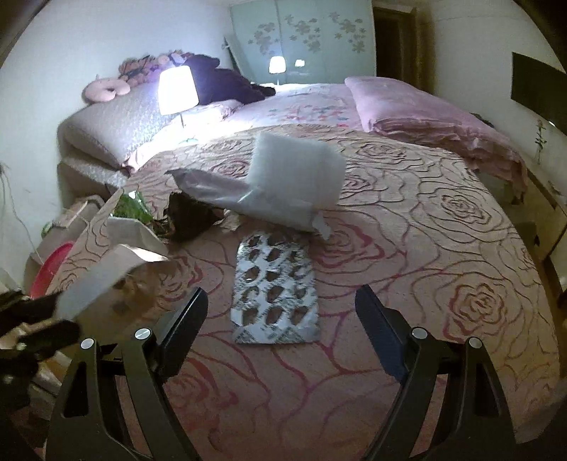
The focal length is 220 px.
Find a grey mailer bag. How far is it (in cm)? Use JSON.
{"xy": [240, 199], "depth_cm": 17.2}
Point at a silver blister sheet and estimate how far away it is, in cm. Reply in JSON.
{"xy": [274, 290], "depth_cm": 14.5}
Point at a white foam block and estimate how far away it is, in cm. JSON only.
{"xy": [297, 173], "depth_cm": 14.7}
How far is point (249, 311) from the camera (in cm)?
13.7
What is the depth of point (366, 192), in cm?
22.0
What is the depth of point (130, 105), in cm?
88.1
